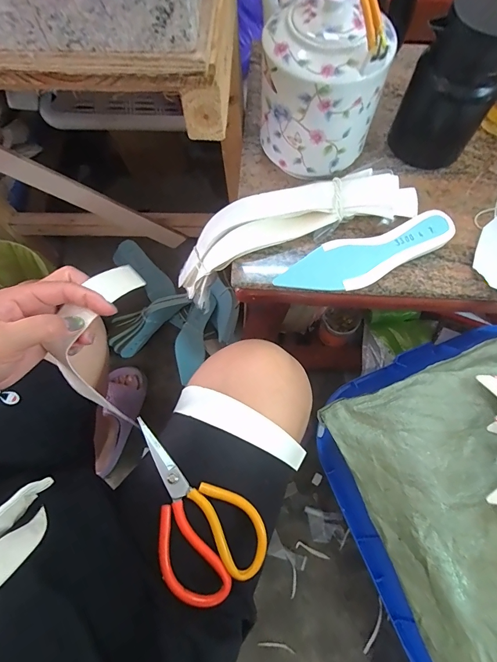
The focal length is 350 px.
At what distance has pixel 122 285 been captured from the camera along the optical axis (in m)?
0.33

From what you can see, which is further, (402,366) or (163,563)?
(402,366)

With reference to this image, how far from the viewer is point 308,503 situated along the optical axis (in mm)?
782

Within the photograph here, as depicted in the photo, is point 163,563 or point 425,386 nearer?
point 163,563

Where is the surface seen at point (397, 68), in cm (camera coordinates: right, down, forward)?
(26.3, -46.0, 61.9)

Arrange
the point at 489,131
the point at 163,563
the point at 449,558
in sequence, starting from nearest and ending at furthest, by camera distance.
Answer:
the point at 163,563 < the point at 449,558 < the point at 489,131

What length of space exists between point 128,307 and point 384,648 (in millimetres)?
974

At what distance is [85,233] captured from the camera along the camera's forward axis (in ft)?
2.82

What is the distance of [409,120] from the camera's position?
0.51 metres

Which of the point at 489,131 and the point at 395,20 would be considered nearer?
the point at 395,20

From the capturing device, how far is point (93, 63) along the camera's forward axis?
0.936 feet

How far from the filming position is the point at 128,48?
0.28 metres

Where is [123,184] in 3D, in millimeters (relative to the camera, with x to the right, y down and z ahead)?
(-438, -514, 1246)

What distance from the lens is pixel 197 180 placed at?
1267mm

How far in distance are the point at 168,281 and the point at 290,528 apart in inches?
26.94

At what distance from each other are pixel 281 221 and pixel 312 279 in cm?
9.3

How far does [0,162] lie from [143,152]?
601mm

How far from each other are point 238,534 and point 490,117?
27.98 inches

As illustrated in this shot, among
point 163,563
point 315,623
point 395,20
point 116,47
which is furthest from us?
point 315,623

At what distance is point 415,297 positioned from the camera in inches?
18.55

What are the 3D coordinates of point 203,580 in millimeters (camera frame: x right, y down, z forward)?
(-45, 250, 338)

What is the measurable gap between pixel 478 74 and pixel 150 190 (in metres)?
1.09

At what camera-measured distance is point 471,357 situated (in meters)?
0.52
